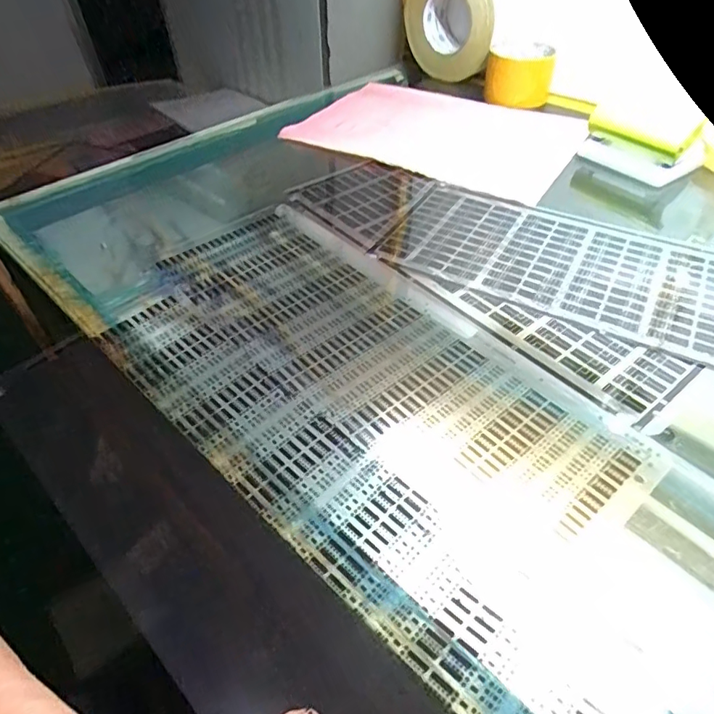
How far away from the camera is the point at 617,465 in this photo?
0.272 m

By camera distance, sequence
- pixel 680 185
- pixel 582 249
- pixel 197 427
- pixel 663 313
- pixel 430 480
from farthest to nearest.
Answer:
pixel 680 185 > pixel 582 249 > pixel 663 313 > pixel 197 427 > pixel 430 480

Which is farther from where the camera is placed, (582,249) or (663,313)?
(582,249)

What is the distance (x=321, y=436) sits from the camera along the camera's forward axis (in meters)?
0.287

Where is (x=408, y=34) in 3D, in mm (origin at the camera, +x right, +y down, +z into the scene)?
(71, -441, 691)

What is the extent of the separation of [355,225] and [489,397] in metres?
0.212

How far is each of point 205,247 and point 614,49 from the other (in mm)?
890

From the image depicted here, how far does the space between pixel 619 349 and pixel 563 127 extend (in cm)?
42.5

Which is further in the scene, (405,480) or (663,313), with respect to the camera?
(663,313)

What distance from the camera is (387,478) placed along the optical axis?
0.268 metres

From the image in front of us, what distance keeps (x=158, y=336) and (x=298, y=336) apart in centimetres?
9.7

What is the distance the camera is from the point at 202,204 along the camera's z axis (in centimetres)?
67.4

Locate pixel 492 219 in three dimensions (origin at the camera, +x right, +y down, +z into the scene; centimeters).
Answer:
(12.0, -12.2, 44.8)

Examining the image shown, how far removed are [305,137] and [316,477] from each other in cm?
43.1

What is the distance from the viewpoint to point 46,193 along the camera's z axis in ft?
1.591

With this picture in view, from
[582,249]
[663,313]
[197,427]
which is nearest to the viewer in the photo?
[197,427]

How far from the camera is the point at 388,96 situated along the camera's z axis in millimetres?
623

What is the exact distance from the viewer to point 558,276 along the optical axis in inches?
15.36

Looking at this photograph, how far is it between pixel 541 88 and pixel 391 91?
185 millimetres

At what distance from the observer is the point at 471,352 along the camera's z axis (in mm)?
334

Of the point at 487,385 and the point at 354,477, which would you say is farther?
the point at 487,385

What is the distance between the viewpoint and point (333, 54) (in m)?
0.956

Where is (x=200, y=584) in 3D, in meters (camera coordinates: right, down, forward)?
(-0.134, 0.194, 0.432)
